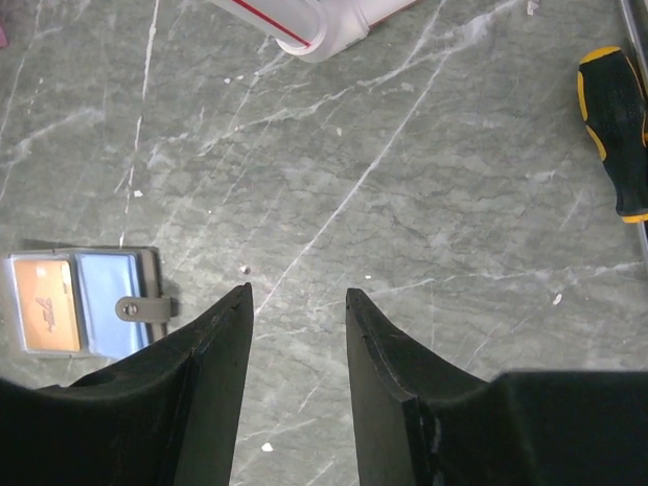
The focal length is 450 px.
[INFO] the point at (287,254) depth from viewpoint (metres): 0.352
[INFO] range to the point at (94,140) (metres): 0.374
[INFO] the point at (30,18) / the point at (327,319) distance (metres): 0.348
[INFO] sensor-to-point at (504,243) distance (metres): 0.310
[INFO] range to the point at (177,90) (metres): 0.346
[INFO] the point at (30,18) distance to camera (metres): 0.365
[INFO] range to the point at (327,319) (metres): 0.355
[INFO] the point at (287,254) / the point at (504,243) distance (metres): 0.156
